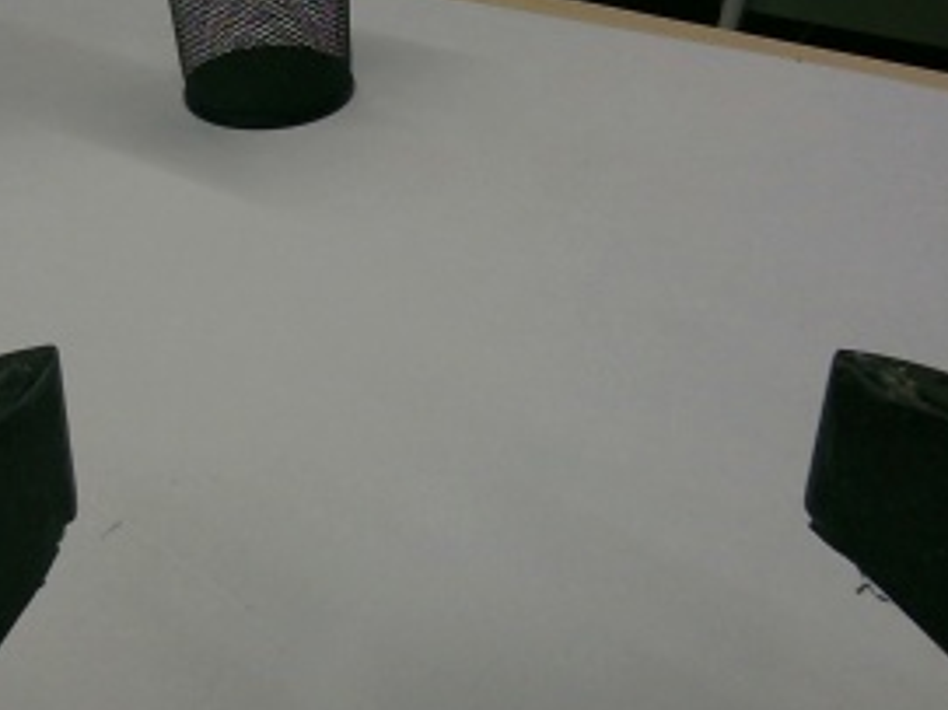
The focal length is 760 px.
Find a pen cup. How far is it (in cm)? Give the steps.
Location: (257, 1)
Endpoints: (172, 18), (347, 13)
Apparent size = sqrt((347 - 172)^2 + (18 - 13)^2) = 175 px
Physical size: about 7.6 cm
Distance from the camera = focal length * physical size / apparent size = 760 * 7.6 / 175 = 33.0 cm
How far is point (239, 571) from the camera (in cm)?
18.0
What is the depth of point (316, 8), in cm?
32.1
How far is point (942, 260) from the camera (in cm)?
26.3
